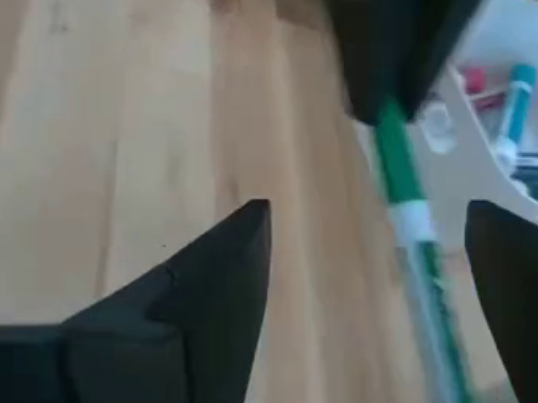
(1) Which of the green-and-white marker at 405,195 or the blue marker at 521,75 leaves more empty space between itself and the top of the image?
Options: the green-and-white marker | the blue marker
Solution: the green-and-white marker
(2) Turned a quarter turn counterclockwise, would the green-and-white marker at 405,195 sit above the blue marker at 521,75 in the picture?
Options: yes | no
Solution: no
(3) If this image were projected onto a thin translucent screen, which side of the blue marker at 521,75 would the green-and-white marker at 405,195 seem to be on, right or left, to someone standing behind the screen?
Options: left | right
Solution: right
